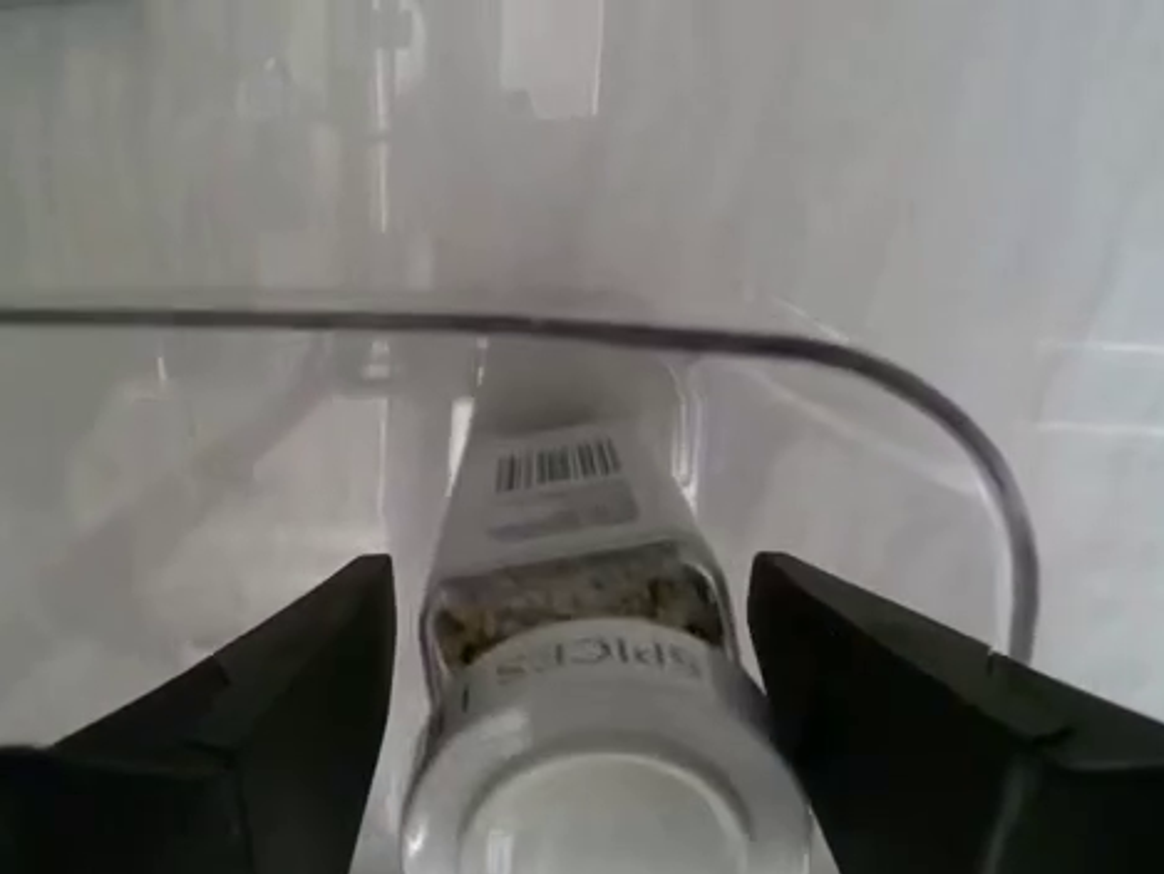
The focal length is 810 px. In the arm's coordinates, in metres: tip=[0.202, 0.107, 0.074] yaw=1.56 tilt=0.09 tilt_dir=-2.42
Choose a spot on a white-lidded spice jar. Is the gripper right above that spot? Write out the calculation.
White-lidded spice jar: pixel (574, 674)
Where the gripper would land: (583, 588)
Error right in the image ≈ -0.002 m
Error up in the image ≈ 0.002 m
Image right, in the arm's axes = (cos(yaw), sin(yaw)) = (cos(1.56), sin(1.56)) = (0.011, 1.000)
Image up, in the arm's axes = (-sin(yaw), cos(yaw)) = (-1.000, 0.011)
Move = error right × image right + error up × image up = -0.002 × (0.011, 1.000) + 0.002 × (-1.000, 0.011) = (-0.002, -0.002) m
New position = tip + move = (0.202, 0.107) + (-0.002, -0.002) = (0.200, 0.105) m
Distance to move = √((-0.002)² + (-0.002)²) = 0.003 m
Lined up (within 0.02 m)? 0.003 < 0.02, so yes
